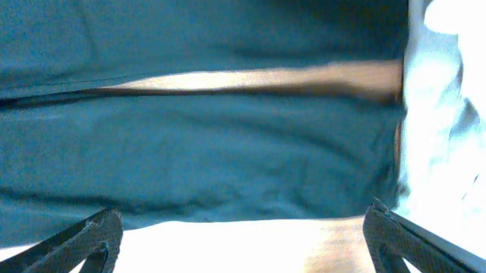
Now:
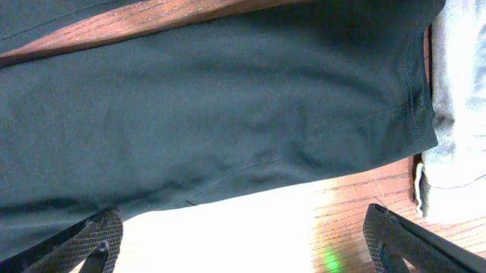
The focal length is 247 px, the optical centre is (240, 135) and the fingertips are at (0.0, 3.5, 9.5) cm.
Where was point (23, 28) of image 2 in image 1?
[124, 74]
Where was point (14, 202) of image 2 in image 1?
[68, 194]
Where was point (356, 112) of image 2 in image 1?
[343, 173]
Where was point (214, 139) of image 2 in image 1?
[237, 174]
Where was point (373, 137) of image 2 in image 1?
[353, 193]
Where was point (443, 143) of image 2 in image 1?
[403, 207]
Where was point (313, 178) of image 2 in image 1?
[305, 216]
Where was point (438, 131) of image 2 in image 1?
[400, 198]
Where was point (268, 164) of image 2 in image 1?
[273, 200]
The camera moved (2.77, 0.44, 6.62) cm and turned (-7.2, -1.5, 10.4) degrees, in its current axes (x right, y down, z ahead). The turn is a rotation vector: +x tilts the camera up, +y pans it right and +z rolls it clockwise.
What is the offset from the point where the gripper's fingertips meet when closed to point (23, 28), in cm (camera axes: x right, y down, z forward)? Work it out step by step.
Same point in image 1: (124, 74)
Lens distortion: small
Without the rotation = (124, 74) rotated by (7.2, 1.5, -10.4) degrees = (116, 63)
Shift in x = 116 - 23 = 93 px
Pixels from centre = 116 - 240 = -124 px
Depth = (focal length · move right - pixels from centre · move ahead) / shift = (247 · 2.77 - (-124) · 6.62) / 93 = (684.19 - (-820.88)) / 93 = 1505.07 / 93 = 16.2 cm
Right of the camera ≈ -14.4 cm
Down from the camera ≈ -7.1 cm
From the fingertips = (right, down, depth) - fingertips = (-14.4, -7.1, 16.2) - (0.0, 3.5, 9.5) = (-14.4, -10.6, 6.7) cm
Between the fingers? no
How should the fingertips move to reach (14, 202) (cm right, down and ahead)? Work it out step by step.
Same point in image 1: (68, 194)
Lens distortion: small
Without the rotation = (68, 194) rotated by (7.2, 1.5, -10.4) degrees = (92, 189)
Shift in x = 92 - 14 = 78 px
Pixels from centre = 92 - 240 = -148 px
Depth = (focal length · move right - pixels from centre · move ahead) / shift = (247 · 2.77 - (-148) · 6.62) / 78 = (684.19 - (-979.76)) / 78 = 1663.95 / 78 = 21.3 cm
Right of the camera ≈ -19.7 cm
Down from the camera ≈ 5.8 cm
From the fingertips = (right, down, depth) - fingertips = (-19.7, 5.8, 21.3) - (0.0, 3.5, 9.5) = (-19.7, 2.3, 11.8) cm
Between the fingers? no
